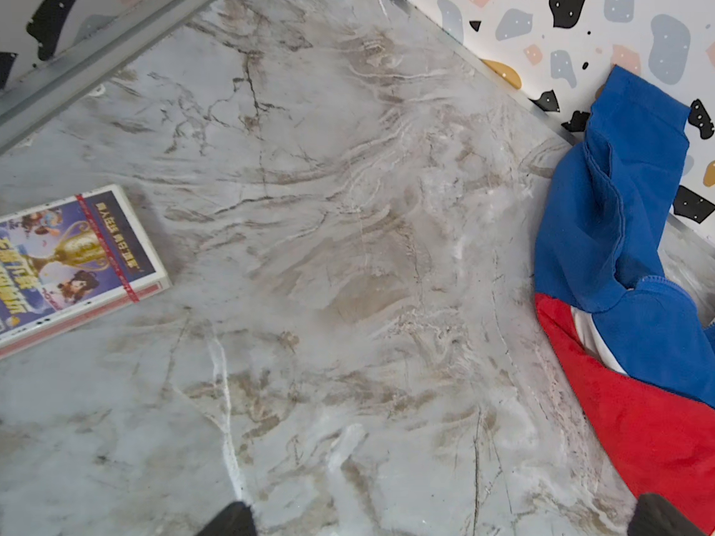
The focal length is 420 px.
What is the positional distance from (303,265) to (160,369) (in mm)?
99

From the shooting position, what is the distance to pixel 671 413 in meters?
0.25

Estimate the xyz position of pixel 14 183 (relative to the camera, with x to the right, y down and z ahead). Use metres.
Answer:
(-0.187, -0.043, 0.283)

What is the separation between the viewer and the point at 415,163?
0.35 metres

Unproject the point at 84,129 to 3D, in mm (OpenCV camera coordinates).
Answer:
(-163, -79, 303)

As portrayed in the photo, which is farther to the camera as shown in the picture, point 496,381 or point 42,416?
point 496,381

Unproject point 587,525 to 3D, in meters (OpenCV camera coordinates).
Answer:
(0.165, 0.174, 0.268)

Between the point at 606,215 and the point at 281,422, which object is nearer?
the point at 281,422

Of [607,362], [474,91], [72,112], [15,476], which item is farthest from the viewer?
[474,91]

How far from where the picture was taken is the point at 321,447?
0.845 feet

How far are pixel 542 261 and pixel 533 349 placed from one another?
68 mm

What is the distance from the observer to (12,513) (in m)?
0.23

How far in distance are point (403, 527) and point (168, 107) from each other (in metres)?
0.30

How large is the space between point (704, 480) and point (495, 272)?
201 millimetres

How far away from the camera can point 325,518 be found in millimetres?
244

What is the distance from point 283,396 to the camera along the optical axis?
265mm

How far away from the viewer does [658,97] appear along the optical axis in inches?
14.18

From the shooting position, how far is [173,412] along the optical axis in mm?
252

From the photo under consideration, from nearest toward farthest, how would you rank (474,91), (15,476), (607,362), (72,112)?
(15,476)
(607,362)
(72,112)
(474,91)

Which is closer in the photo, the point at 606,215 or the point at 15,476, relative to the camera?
the point at 15,476

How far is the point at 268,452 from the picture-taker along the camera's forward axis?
0.25 metres

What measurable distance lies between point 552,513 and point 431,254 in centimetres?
19.6

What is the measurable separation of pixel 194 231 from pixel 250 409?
0.365 feet
